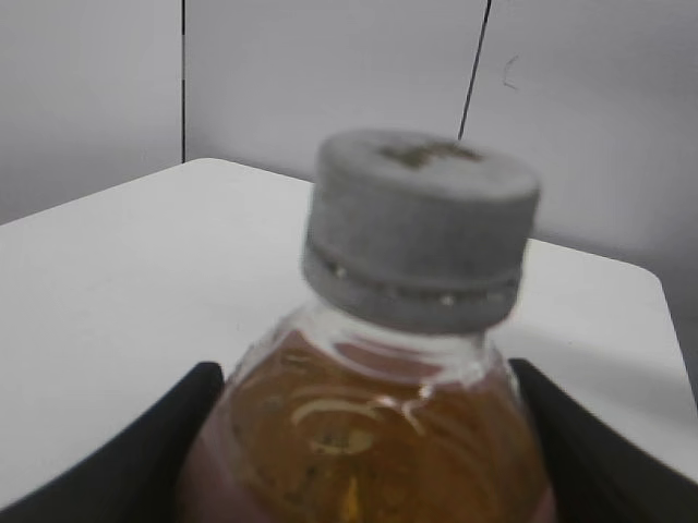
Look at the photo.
If I'm looking through this camera, how far away is the spot at (129, 113)? Answer in a sentence.
The spot at (129, 113) sits 0.672 m from the camera.
Judge whether the spot at (171, 294) lies more than 0.7 m away from the camera.
Nope.
What's farther from the viewpoint: the spot at (580, 186) or the spot at (141, 289)? Answer in a sentence.
Of the pair the spot at (580, 186) and the spot at (141, 289), the one farther out is the spot at (580, 186).
Find the depth of the spot at (121, 410). Answer in a sentence.
The estimated depth of the spot at (121, 410) from the camera is 0.296 m.
